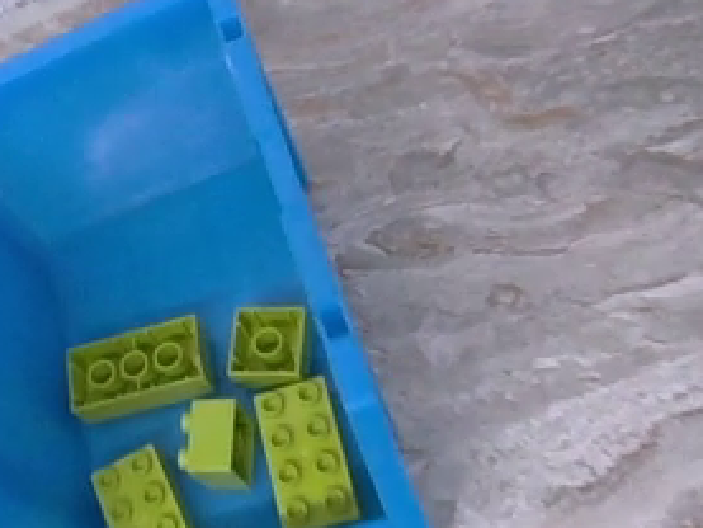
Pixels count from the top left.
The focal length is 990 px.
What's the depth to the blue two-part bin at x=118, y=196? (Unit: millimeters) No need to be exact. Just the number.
484

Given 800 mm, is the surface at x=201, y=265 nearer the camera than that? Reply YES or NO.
YES

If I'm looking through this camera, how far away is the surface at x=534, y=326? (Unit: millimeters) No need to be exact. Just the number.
435

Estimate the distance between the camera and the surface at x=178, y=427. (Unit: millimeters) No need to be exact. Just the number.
438

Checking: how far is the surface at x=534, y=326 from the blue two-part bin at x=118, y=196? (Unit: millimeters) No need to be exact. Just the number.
206

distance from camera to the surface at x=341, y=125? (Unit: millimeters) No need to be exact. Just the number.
503

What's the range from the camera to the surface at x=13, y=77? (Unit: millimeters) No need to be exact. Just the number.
408

